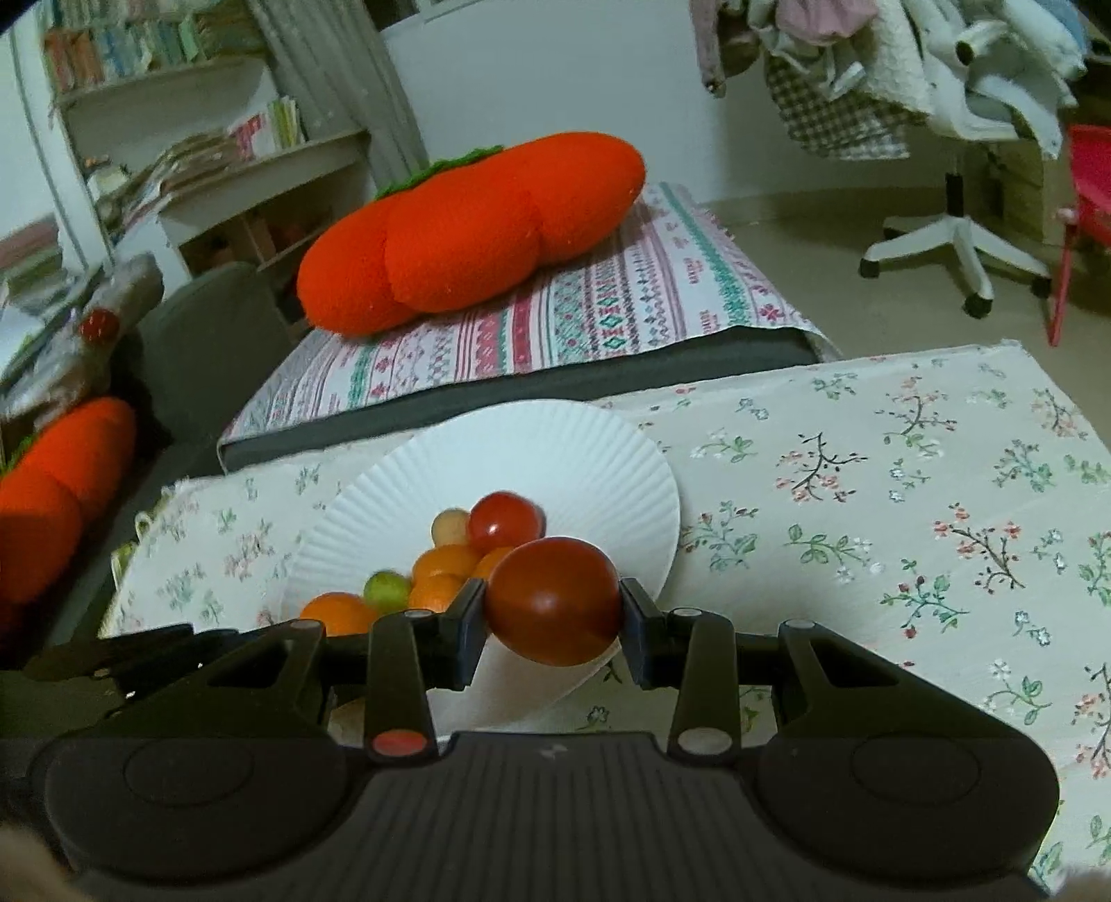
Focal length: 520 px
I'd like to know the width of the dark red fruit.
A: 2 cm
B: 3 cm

B

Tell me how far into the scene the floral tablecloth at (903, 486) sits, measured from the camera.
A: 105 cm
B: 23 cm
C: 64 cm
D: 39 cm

B

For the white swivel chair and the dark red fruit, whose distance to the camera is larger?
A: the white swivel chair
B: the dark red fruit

A

